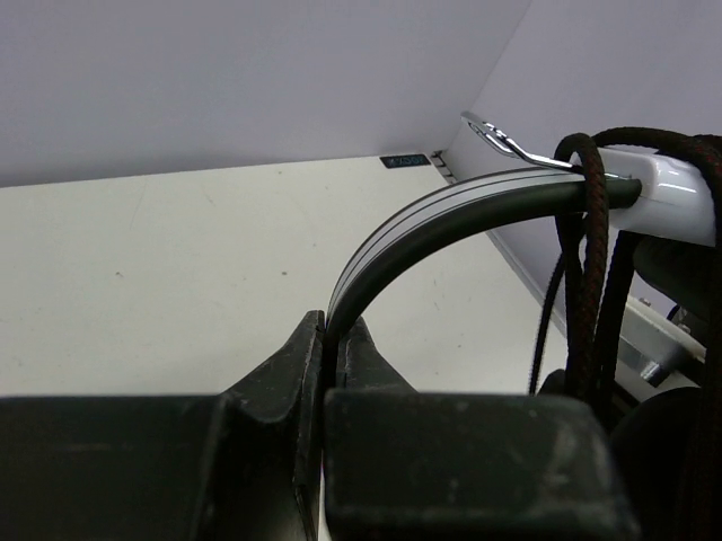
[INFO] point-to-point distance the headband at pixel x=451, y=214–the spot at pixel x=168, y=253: 544 millimeters
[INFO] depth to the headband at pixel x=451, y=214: 103 millimeters
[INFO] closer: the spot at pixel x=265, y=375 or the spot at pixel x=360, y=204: The spot at pixel x=265, y=375
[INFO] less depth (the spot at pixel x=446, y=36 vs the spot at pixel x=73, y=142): The spot at pixel x=73, y=142
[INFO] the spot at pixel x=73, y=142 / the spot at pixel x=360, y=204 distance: 416 millimeters
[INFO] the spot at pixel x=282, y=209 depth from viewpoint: 684 millimeters
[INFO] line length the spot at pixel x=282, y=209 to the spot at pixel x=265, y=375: 612 millimeters
